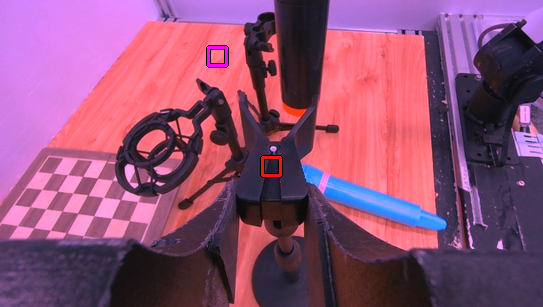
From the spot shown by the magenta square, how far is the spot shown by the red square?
57.0 centimeters.
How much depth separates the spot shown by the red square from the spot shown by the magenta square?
50.1 centimeters.
